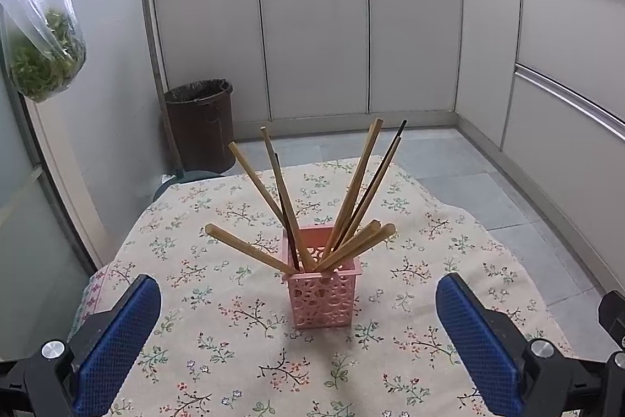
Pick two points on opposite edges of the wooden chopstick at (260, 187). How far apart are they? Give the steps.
Physical span ≈ 10.3 cm
Edge pixels: (230, 143), (284, 221)
Span in the image = √((284 - 230)² + (221 - 143)²) = 95 px
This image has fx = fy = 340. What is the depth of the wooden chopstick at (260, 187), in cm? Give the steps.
Distance from the camera = focal length × physical span / span in the image = 340 × 10.3 / 95 = 36.9 cm
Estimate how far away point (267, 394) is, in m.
0.303
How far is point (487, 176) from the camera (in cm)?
108.9
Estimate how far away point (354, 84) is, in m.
1.305
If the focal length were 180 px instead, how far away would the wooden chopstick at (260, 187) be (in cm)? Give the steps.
Distance from the camera = focal length × physical span / span in the image = 180 × 10.3 / 95 = 19.5 cm
